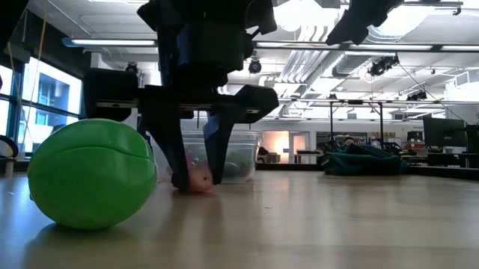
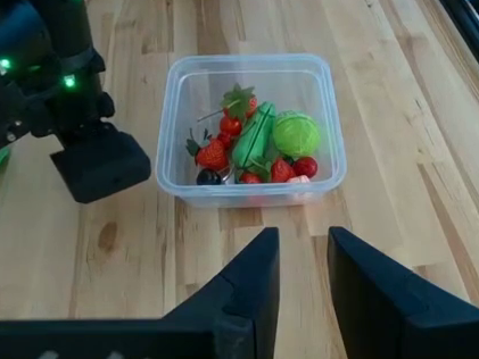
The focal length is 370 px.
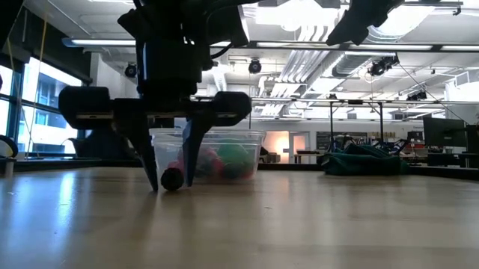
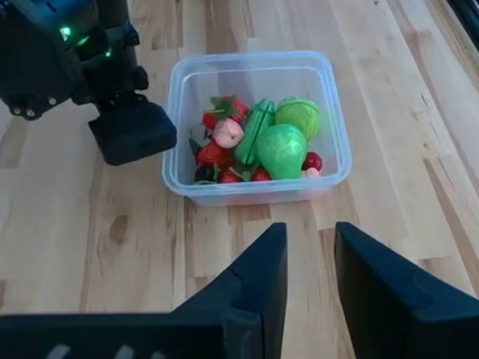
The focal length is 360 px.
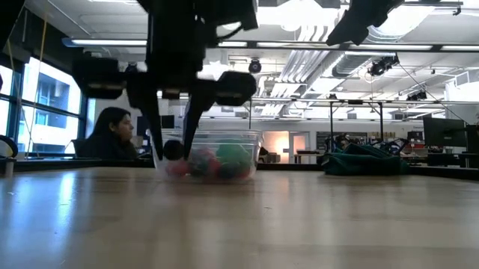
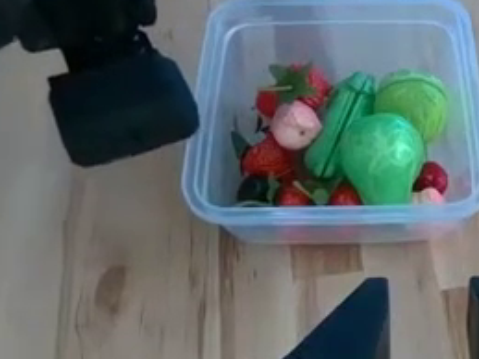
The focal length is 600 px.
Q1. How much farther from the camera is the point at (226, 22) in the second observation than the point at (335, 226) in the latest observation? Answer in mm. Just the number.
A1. 193

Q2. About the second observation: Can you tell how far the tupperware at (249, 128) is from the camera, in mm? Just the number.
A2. 393

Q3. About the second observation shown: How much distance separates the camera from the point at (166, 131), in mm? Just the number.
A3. 354

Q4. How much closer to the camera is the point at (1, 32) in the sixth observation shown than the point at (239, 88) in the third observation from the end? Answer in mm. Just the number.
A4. 195

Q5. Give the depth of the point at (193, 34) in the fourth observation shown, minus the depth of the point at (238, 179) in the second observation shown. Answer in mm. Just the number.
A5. 144

